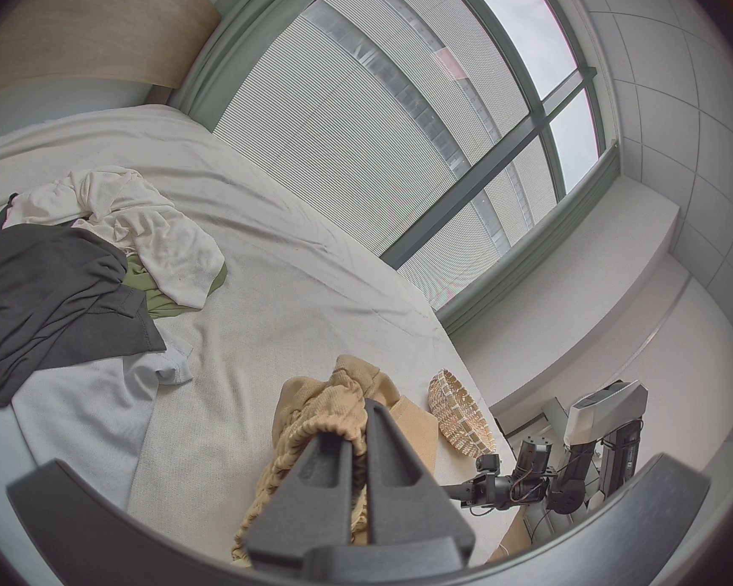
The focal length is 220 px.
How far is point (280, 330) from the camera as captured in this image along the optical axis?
36.4cm

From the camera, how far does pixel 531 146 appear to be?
3.751 feet

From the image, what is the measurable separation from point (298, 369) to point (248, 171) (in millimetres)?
815

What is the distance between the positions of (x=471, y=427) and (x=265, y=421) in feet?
1.43

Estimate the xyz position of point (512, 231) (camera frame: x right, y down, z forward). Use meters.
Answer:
(1.193, -0.492, 1.553)

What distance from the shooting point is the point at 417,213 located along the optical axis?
1.40m

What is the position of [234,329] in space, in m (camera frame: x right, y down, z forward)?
(-0.197, 0.056, 0.294)

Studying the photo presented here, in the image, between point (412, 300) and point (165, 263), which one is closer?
point (165, 263)

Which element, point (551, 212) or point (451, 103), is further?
point (551, 212)

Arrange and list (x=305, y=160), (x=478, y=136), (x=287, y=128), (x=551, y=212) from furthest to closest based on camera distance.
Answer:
(x=551, y=212)
(x=478, y=136)
(x=305, y=160)
(x=287, y=128)

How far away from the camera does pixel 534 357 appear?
1509mm

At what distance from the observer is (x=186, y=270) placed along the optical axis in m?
0.26

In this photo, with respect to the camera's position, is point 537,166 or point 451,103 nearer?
point 451,103

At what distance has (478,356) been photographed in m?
1.81

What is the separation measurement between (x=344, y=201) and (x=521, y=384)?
1.92 metres

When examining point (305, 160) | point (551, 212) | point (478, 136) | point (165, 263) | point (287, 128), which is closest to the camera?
point (165, 263)

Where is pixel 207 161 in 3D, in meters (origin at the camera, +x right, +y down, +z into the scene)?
(-0.501, -0.417, 0.523)

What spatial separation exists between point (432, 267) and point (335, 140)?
108.4cm

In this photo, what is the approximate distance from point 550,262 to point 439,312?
1173 mm

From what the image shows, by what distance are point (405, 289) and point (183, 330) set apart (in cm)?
119.9

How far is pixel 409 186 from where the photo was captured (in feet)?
4.17

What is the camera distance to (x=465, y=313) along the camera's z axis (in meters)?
1.87

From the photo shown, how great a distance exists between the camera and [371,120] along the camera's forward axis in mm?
967
